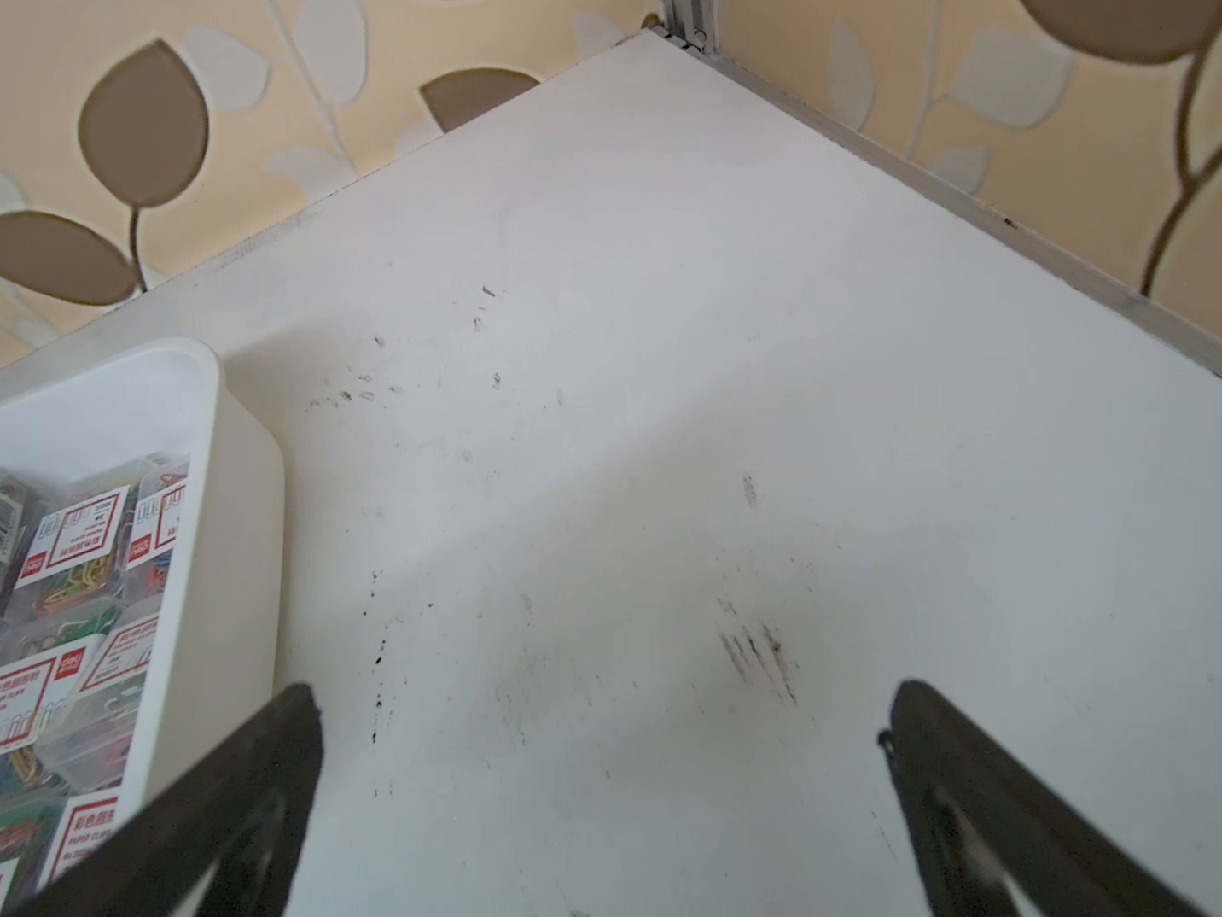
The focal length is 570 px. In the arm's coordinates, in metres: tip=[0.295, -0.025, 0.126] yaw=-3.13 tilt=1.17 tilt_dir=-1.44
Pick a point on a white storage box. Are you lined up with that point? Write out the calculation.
White storage box: at (151, 402)
Where the gripper would land if lowered vertically: (695, 810)
Gap right in the image ~ -0.258 m
Gap up in the image ~ 0.160 m
Image right, in the arm's axes = (cos(yaw), sin(yaw)) = (cos(-3.13), sin(-3.13)) = (-1.000, -0.012)
Image up, in the arm's axes = (-sin(yaw), cos(yaw)) = (0.012, -1.000)
Move = gap right * image right + gap up * image up = -0.258 * (-1.000, -0.012) + 0.160 * (0.012, -1.000) = (0.260, -0.157) m
Goal = tip + move = (0.295, -0.025) + (0.260, -0.157) = (0.555, -0.182) m
Length of the move = sqrt(0.260**2 + (-0.157)**2) = 0.304 m
Lined up (within 0.02 m)? 0.304 >= 0.02, so no
